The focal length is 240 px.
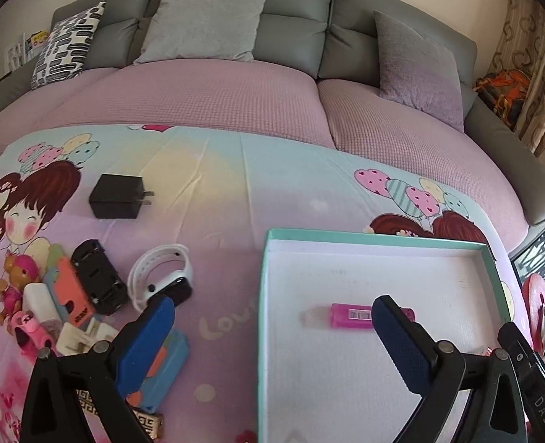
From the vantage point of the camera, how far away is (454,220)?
0.900 ft

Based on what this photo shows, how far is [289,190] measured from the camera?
0.848ft

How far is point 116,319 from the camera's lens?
14.7 centimetres

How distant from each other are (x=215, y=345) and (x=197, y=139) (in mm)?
260

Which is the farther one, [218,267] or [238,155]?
[238,155]

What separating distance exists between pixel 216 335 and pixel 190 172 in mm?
180

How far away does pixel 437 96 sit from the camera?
58.5 centimetres

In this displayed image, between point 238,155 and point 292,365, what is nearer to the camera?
point 292,365

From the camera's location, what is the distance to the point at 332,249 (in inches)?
8.04

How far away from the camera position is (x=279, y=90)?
489 millimetres

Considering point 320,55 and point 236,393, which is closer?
point 236,393

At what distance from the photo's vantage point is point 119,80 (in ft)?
1.513

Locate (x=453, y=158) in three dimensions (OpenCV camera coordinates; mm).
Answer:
(441, -159, 435)

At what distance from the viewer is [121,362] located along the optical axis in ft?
0.181

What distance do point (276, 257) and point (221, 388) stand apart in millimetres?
118

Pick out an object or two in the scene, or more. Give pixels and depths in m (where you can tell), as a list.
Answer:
- pink tube (349,315): 0.165 m
- teal-rimmed white tray (265,311): 0.154 m
- white watch band (161,273)
- black clip (98,277): 0.143 m
- black charger plug (118,196): 0.190 m

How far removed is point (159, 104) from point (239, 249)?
360 millimetres

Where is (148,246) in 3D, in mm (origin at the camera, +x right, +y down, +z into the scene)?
(-112, 22, 192)
